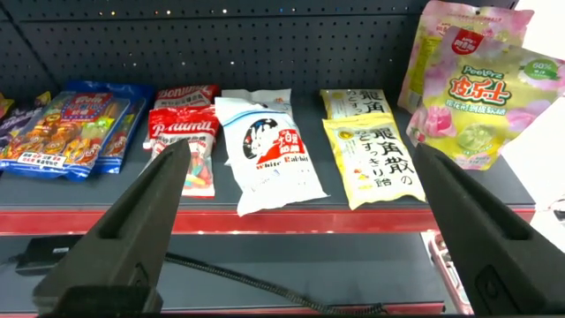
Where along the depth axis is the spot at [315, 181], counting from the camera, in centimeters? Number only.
42.8
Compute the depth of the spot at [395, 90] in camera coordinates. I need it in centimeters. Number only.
59.3
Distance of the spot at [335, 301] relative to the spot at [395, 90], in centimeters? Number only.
49.1
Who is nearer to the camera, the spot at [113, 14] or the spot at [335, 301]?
spot at [113, 14]
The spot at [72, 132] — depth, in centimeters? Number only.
46.9
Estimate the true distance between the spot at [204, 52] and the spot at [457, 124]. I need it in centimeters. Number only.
44.2
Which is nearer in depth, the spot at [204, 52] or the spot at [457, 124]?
spot at [457, 124]
